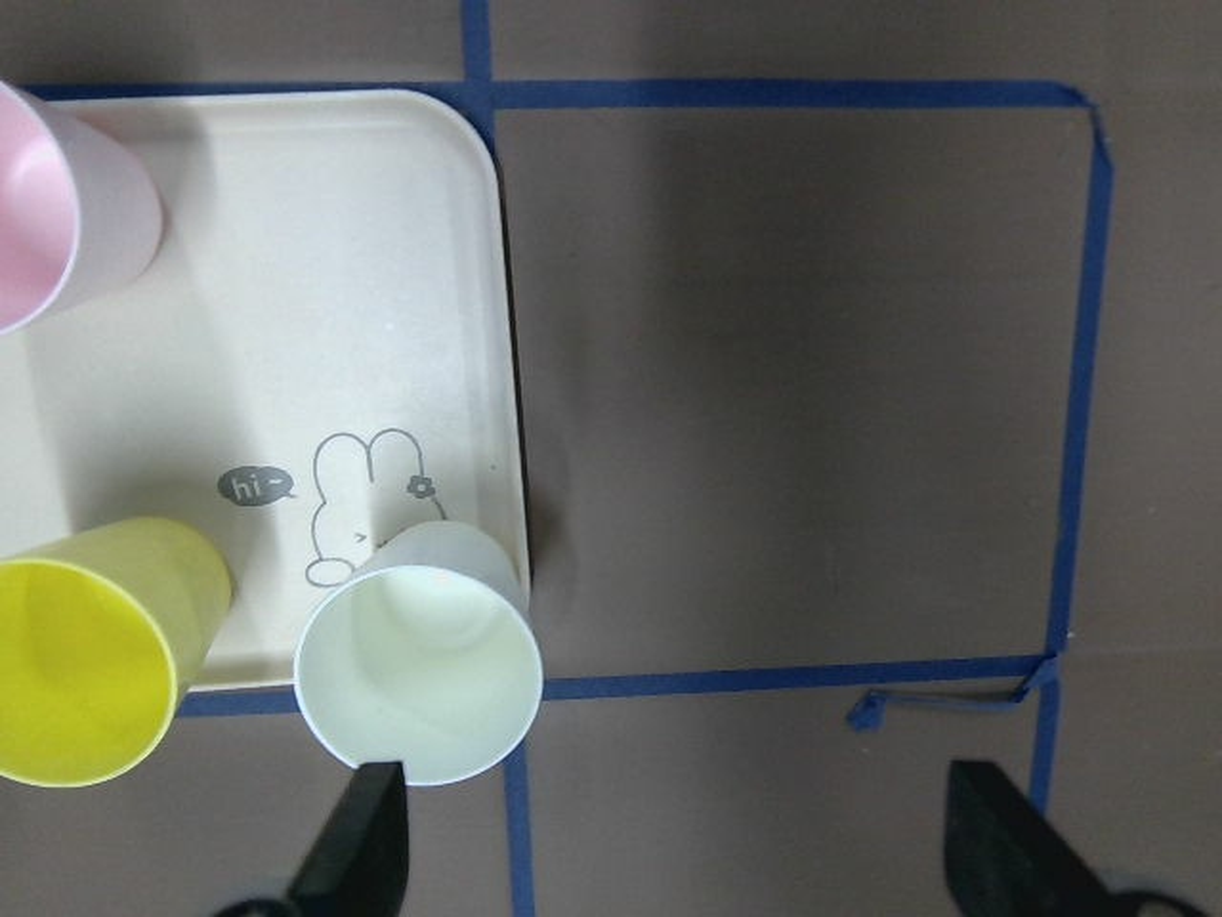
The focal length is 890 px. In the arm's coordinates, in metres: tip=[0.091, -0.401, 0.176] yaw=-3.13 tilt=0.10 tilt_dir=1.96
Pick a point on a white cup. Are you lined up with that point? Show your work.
White cup: at (417, 667)
Where the gripper would land: (632, 510)
Offset right in the image: about -0.082 m
Offset up in the image: about -0.048 m
Image right, in the arm's axes = (cos(yaw), sin(yaw)) = (cos(-3.13), sin(-3.13)) = (-1.000, -0.012)
Image up, in the arm's axes = (-sin(yaw), cos(yaw)) = (0.012, -1.000)
Move = offset right * image right + offset up * image up = -0.082 * (-1.000, -0.012) + (-0.048) * (0.012, -1.000) = (0.081, 0.049) m
Goal = tip + move = (0.091, -0.401) + (0.081, 0.049) = (0.172, -0.352) m
Length of the move = sqrt(0.081^2 + 0.049^2) = 0.095 m
Lined up (within 0.02 m)? 0.095 >= 0.02, so no
